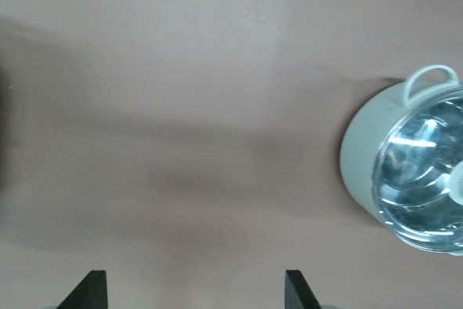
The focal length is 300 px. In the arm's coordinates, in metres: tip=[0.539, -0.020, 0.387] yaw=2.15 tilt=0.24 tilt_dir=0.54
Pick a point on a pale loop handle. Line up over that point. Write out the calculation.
Pale loop handle: at (451, 80)
Spot straight below the gripper: (211, 125)
Gap right in the picture ≈ 0.328 m
Gap up in the picture ≈ 0.078 m
Picture right, in the arm's axes = (cos(yaw), sin(yaw)) = (cos(2.15), sin(2.15)) = (-0.547, 0.837)
Picture up, in the arm's axes = (-sin(yaw), cos(yaw)) = (-0.837, -0.547)
Move = gap right × picture right + gap up × picture up = 0.328 × (-0.547, 0.837) + 0.078 × (-0.837, -0.547) = (-0.245, 0.232) m
Target = tip + move = (0.539, -0.020) + (-0.245, 0.232) = (0.294, 0.212) m
Length of the move = √((-0.245)² + 0.232²) = 0.337 m
Lined up already (within 0.02 m)? 0.337 ≥ 0.02, so no
